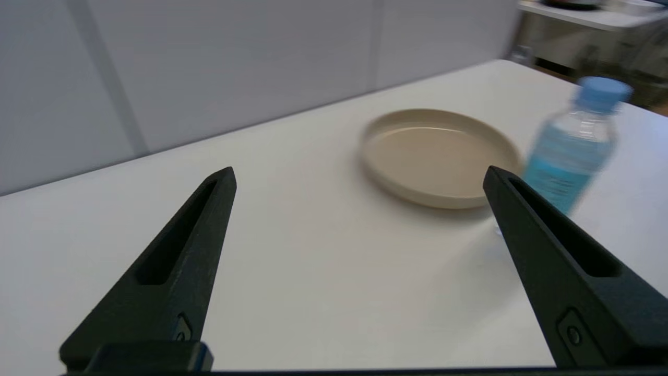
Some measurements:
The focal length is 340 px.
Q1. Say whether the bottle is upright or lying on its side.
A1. The bottle is standing upright.

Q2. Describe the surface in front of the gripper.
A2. It is a smooth white tabletop.

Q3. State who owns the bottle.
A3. I can't tell who owns the bottle from a photo.

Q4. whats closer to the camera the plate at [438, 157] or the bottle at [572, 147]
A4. The bottle.

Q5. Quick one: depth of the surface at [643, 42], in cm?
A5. About 180.2 cm.

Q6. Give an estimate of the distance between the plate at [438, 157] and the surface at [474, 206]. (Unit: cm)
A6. About 11.7 cm.

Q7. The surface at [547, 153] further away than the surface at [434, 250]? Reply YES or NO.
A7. NO.

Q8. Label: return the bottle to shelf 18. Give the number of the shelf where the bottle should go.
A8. The bottle should go on shelf 18.

